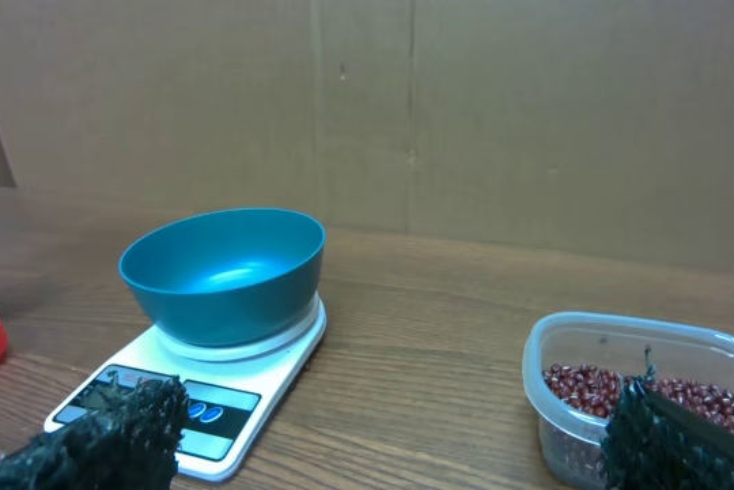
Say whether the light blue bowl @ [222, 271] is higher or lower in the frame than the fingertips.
higher
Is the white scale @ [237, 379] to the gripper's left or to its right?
left
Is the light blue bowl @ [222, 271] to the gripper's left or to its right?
left
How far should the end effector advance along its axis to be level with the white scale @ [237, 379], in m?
0.195
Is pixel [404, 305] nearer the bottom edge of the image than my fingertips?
no
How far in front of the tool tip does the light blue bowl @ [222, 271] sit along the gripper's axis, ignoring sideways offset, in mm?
322
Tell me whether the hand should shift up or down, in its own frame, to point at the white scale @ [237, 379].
down
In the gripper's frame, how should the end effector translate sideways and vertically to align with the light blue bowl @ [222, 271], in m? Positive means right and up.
-0.184, -0.141
